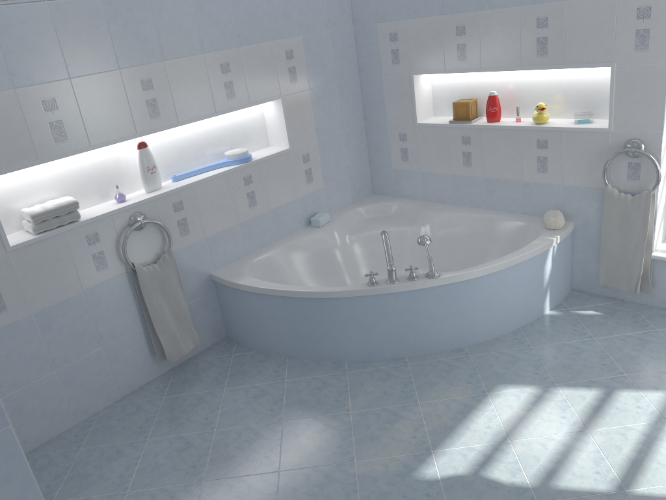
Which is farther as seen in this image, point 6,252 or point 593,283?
point 593,283

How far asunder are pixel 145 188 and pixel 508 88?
226cm

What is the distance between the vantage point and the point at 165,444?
9.06 ft

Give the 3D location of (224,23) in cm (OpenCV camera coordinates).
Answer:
(-61, -127, 324)

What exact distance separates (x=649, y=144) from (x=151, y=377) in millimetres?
2969

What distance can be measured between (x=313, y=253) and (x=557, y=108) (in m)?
1.74

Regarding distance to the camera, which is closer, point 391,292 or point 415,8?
point 391,292

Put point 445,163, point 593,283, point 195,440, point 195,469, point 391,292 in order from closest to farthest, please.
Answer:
point 195,469
point 195,440
point 391,292
point 593,283
point 445,163

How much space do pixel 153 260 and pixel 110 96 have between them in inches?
34.6

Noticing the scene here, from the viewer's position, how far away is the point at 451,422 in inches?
103

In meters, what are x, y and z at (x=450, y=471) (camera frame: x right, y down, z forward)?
(0.48, 0.91, 2.36)

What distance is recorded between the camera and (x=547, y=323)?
3.27m

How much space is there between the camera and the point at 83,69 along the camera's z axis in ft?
8.95

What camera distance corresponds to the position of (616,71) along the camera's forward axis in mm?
2955

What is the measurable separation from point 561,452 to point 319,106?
256 centimetres

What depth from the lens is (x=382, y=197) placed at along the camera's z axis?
4.33 metres

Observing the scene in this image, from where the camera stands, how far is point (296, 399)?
294 centimetres

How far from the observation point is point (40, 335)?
2.79m

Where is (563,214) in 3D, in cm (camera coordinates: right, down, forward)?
(137, -21, 344)

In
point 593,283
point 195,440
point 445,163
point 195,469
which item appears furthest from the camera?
point 445,163

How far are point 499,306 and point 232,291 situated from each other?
59.5 inches

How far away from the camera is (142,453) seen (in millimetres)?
2726
